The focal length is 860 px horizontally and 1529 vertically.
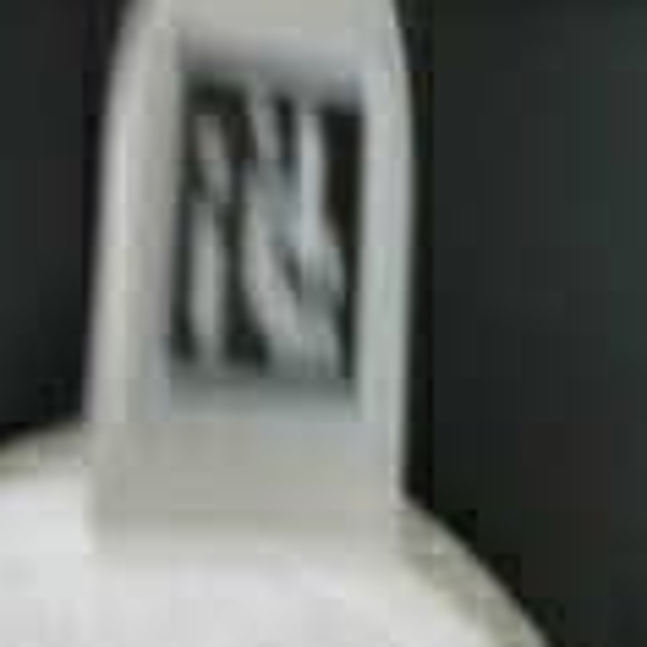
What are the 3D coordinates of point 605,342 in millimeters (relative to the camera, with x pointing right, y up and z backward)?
(46, -2, -139)

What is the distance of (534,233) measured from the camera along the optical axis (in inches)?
5.43

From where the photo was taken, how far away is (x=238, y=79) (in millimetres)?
88

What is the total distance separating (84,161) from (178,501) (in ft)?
0.207

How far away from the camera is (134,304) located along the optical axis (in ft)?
0.285

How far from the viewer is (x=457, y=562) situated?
0.137 metres

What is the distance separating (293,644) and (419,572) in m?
0.026

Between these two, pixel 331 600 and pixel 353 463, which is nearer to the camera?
pixel 353 463

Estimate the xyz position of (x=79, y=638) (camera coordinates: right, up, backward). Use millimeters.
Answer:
(-41, -30, -146)

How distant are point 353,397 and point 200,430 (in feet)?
0.053

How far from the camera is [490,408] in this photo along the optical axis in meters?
0.142

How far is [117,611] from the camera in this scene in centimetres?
14.4

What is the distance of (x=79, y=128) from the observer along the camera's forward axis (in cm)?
14.1

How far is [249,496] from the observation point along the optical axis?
0.089 meters

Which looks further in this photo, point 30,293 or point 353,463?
point 30,293

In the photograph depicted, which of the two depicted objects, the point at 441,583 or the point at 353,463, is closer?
the point at 353,463

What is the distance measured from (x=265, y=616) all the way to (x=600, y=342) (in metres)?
0.060

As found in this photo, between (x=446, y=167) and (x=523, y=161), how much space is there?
0.012 m

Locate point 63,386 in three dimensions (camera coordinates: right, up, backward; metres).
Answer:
(-0.043, -0.006, -0.146)

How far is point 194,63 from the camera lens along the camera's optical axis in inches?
3.45
